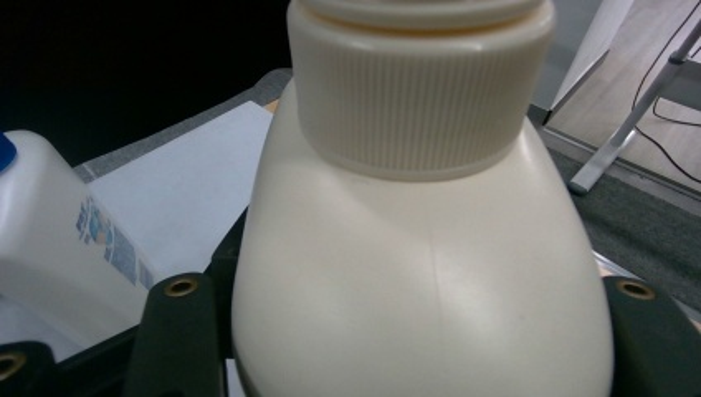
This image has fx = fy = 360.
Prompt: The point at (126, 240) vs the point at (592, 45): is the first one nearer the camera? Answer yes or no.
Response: yes

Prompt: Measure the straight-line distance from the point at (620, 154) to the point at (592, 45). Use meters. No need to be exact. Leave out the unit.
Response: 0.5

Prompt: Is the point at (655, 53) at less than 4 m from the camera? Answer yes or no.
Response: yes

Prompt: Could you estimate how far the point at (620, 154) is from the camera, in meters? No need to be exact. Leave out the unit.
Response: 1.5

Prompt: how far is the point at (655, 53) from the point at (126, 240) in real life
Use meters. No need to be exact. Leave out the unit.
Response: 2.7

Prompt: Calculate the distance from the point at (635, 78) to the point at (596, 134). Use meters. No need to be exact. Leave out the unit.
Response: 0.6

